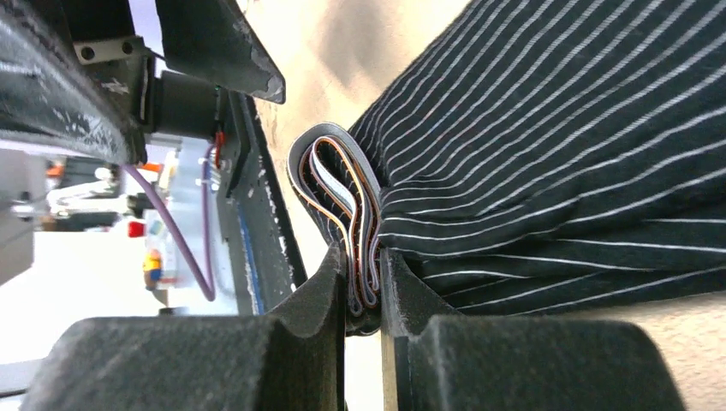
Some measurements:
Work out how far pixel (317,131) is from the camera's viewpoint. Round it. 16 cm
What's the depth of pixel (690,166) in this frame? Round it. 7 cm
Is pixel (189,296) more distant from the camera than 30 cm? yep
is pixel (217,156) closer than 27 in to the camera yep
